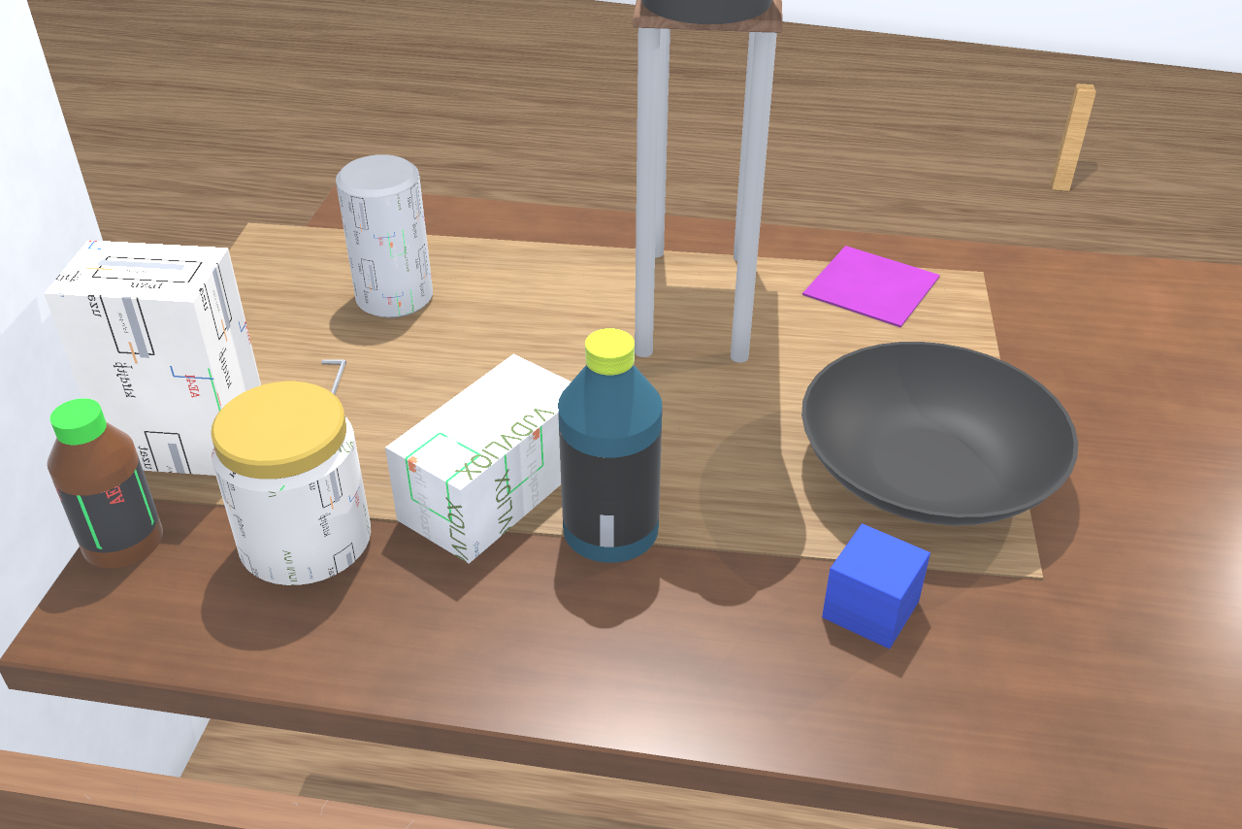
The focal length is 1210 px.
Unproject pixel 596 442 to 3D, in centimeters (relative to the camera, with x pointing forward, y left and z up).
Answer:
(74.2, 1.5, -1.7)

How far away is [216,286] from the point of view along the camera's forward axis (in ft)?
2.652

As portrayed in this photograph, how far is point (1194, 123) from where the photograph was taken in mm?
3113

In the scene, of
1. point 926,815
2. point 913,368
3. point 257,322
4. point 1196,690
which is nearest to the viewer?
point 926,815

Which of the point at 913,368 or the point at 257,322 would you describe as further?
the point at 257,322

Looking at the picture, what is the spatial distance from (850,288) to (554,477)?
0.354m

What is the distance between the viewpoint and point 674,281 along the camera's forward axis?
106.7 cm

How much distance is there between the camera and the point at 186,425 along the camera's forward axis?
84.4 centimetres

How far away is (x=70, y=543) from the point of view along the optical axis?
1309mm

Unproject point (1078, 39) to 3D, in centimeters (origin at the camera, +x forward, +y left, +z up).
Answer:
(341.6, -129.1, 105.8)

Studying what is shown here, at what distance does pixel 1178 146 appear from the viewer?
3.019 m

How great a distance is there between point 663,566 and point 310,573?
0.230 metres

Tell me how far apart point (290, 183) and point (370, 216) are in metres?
2.032

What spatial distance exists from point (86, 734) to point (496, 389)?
33.32 inches

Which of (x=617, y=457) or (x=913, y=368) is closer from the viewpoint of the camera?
(x=617, y=457)

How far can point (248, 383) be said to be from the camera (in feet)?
2.871

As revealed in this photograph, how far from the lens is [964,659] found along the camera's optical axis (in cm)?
74.9
